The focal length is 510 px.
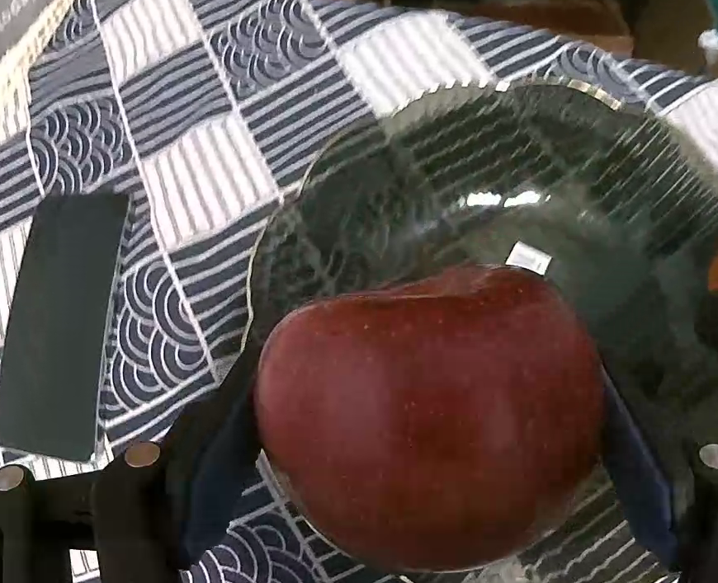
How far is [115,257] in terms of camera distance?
265 millimetres

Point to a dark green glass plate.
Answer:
(513,158)

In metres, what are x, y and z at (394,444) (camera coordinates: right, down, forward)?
(0.005, 0.024, 0.077)

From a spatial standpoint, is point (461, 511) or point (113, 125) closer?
point (461, 511)

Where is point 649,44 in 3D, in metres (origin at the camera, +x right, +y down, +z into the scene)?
(0.375, -0.315, 0.520)

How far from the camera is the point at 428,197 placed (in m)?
0.258

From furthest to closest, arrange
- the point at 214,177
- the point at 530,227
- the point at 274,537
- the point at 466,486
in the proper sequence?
1. the point at 214,177
2. the point at 530,227
3. the point at 274,537
4. the point at 466,486

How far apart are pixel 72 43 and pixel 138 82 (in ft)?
0.296

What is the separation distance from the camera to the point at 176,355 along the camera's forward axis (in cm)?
24.8

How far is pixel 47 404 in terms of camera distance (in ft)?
0.762

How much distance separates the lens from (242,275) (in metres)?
0.265

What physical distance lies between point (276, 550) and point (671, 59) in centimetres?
61.8

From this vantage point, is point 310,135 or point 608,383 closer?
point 608,383

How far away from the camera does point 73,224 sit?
0.894ft

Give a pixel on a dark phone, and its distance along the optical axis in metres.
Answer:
[63, 323], 0.250 metres

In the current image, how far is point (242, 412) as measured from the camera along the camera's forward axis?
9.4 cm

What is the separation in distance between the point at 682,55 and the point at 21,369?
670mm

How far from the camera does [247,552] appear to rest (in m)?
0.203

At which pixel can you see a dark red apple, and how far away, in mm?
[431,414], 76 mm

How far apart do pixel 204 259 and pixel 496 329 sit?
0.702 ft
